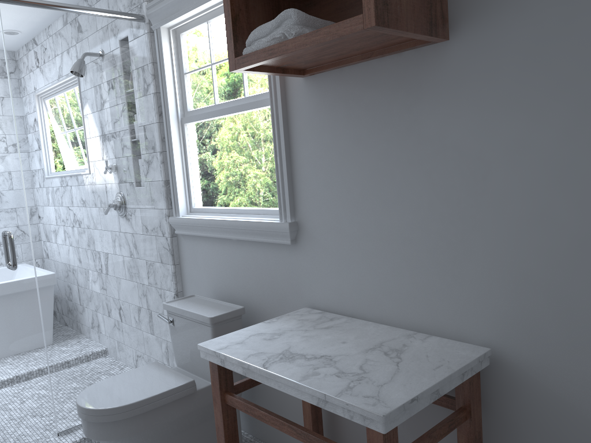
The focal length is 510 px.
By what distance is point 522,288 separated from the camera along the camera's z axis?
149 cm

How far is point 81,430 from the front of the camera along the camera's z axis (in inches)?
103

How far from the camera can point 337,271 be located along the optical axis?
2030 mm

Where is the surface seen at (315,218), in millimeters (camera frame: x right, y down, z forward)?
(83, -11, 2080)

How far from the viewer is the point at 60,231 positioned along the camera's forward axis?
6.01m

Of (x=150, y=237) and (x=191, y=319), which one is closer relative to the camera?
(x=191, y=319)

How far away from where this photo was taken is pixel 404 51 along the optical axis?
166 centimetres

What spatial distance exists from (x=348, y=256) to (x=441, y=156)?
1.82 ft

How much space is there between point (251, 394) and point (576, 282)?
1714 millimetres

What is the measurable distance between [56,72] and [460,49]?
6.24m

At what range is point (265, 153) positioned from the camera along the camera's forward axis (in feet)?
46.2

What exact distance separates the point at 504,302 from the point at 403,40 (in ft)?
2.82

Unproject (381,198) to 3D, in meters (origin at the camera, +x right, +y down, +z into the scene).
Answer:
(0.31, -0.08, 1.82)

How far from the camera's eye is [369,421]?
1.25m

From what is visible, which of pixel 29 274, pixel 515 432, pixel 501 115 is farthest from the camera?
pixel 29 274

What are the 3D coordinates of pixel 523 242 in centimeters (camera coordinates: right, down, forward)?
(65, 6, 147)

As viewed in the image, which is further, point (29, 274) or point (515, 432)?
point (29, 274)

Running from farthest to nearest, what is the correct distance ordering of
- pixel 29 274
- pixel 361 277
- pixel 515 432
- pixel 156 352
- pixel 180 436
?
pixel 29 274 → pixel 156 352 → pixel 180 436 → pixel 361 277 → pixel 515 432

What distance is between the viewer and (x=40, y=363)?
495 centimetres

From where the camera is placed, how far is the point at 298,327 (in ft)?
6.30

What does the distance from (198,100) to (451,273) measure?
13752 mm

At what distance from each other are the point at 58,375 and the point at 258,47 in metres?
4.41
